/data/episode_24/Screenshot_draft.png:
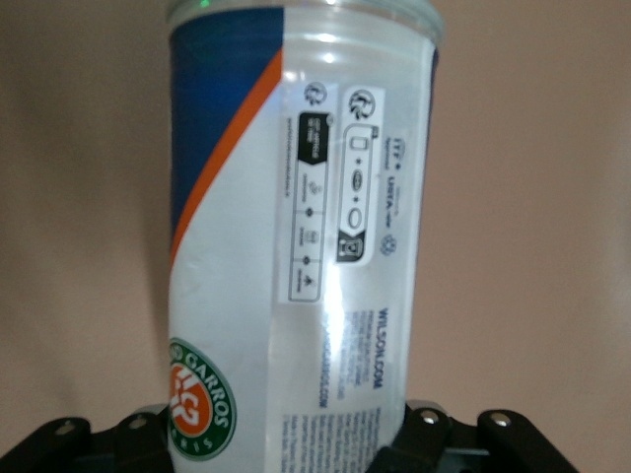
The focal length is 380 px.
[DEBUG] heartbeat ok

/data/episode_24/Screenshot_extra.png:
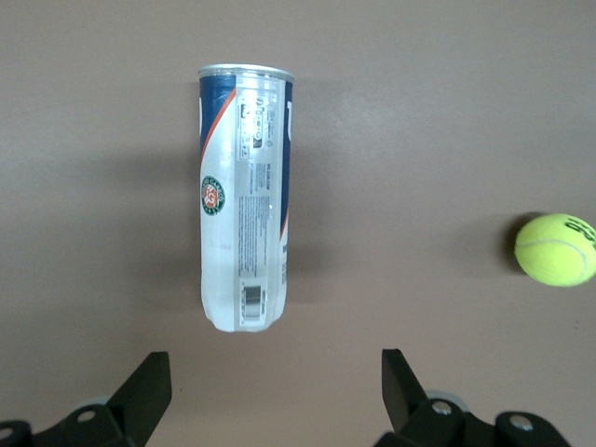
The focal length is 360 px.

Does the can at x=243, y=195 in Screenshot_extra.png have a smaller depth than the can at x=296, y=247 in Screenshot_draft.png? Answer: no
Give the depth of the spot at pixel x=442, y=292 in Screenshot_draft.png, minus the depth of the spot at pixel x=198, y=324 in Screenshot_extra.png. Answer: -72 mm
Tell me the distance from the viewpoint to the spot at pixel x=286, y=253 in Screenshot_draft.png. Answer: about 85 mm
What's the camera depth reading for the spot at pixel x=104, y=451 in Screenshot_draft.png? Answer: about 99 mm
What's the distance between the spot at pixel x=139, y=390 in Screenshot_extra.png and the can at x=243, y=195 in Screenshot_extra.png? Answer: about 173 mm
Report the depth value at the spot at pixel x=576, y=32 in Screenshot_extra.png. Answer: about 323 mm
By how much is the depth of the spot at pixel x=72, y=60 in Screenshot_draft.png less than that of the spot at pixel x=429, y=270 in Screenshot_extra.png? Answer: 150 mm
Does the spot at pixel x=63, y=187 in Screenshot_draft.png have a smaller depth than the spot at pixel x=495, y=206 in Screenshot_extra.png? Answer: yes
